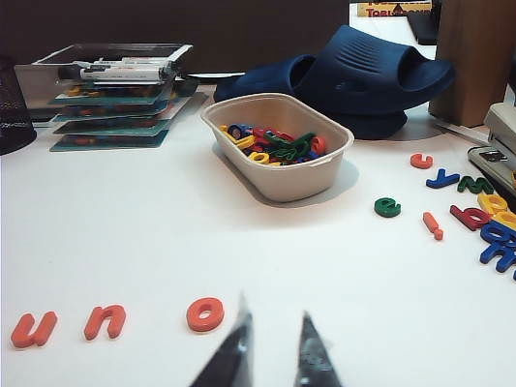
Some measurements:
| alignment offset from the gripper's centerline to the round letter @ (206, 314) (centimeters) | left: 6.8; down: 16.9 |
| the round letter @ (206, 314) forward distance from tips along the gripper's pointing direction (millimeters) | 135 |
